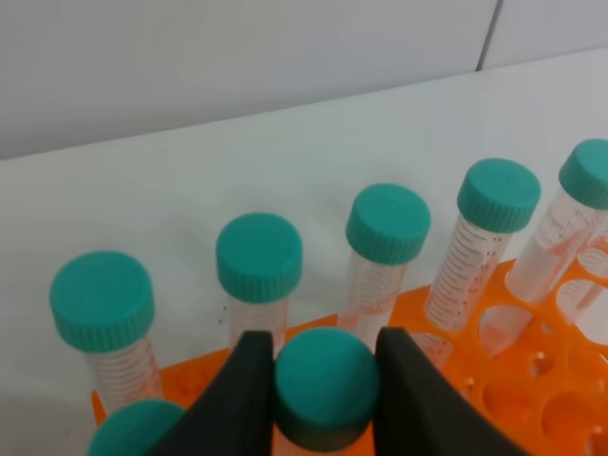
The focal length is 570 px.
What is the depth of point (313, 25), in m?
0.35
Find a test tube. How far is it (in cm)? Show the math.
Position in the image: (326, 385)
Opposite edges: (275, 391), (378, 391)
Span in the image = 378 - 275 = 103 px
True span ~ 1.9 cm
Distance from the camera = focal length * true span / span in the image = 570 * 1.9 / 103 = 10.5 cm
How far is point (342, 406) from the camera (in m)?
0.10
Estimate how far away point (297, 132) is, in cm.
35.2
